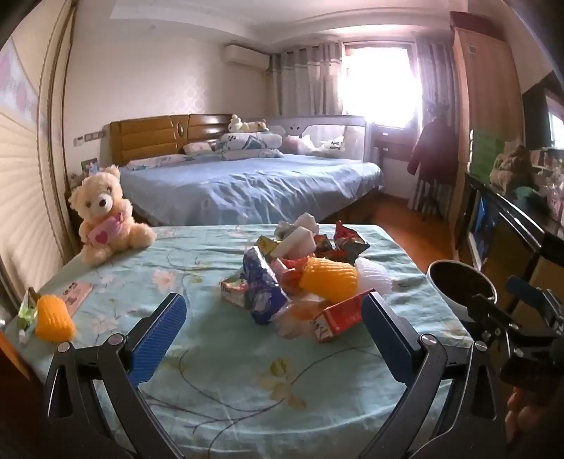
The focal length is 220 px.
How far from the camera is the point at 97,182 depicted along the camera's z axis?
357 mm

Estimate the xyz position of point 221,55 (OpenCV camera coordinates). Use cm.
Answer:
(-74.8, -261.1, 238.4)

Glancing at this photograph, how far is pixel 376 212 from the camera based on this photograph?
6.883ft

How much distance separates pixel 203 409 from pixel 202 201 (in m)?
0.607

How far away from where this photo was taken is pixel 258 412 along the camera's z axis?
16.1cm

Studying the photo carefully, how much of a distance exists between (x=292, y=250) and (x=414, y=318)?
0.233 m

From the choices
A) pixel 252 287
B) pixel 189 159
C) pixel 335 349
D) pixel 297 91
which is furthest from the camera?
pixel 297 91

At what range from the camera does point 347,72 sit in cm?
233.9

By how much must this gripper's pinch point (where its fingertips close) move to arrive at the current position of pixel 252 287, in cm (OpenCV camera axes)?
(-2.4, 3.6, 14.5)

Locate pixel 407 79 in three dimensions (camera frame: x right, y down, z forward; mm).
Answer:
(1740, -1953, 1860)

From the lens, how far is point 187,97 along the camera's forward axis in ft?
7.576

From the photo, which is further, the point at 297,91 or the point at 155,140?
the point at 297,91

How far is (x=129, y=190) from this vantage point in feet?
4.298

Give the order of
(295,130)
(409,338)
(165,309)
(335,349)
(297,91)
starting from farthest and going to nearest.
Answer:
1. (297,91)
2. (295,130)
3. (335,349)
4. (165,309)
5. (409,338)

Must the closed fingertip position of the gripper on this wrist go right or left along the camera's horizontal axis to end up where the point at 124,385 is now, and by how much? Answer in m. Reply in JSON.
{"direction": "left", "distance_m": 0.044}

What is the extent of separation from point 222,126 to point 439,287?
307.6 centimetres

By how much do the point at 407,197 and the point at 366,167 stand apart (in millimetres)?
1209

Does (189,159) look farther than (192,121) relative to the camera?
No

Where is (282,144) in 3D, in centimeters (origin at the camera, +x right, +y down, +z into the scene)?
(13.0, -105.8, 247.3)

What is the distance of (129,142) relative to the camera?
1874mm

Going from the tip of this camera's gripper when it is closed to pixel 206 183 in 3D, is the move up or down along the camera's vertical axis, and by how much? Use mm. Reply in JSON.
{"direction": "up", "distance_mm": 214}

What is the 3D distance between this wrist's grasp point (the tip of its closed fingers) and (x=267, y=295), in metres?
0.137

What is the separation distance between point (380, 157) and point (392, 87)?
3.347ft

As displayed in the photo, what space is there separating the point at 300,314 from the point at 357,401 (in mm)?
151

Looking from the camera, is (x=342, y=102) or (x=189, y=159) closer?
(x=189, y=159)

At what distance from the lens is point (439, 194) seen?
6.504 ft

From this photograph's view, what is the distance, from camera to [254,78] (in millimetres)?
2942
